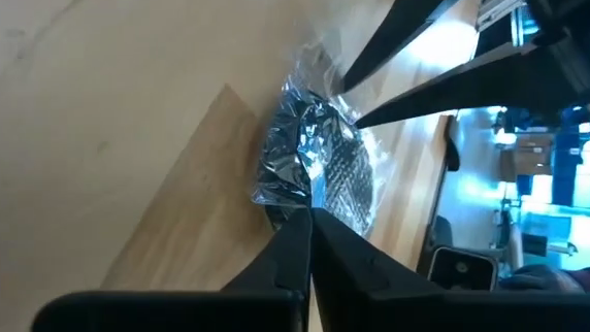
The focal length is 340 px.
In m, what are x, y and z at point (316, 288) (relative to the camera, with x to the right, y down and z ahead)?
(0.006, 0.035, 0.096)

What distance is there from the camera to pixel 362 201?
0.18 m

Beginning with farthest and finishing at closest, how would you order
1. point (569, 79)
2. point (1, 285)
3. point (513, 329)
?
point (569, 79)
point (1, 285)
point (513, 329)

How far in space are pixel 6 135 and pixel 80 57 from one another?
0.03 metres

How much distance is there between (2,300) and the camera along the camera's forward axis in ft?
0.25

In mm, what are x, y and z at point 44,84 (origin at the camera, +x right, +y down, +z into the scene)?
(-61, -20, 78)

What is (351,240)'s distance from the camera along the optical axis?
0.08 metres

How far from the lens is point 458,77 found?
0.479 feet

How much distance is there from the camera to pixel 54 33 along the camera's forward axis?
0.259 ft

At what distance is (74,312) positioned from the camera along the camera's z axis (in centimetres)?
3.3

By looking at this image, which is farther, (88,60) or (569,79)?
(569,79)

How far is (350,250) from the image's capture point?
0.247 ft

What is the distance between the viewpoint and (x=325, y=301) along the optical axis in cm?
8.6

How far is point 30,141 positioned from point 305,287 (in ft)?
0.24

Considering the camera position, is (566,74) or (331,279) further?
(566,74)

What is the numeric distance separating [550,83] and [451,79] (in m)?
0.04

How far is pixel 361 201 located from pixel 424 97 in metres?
0.06

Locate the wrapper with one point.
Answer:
[297, 167]
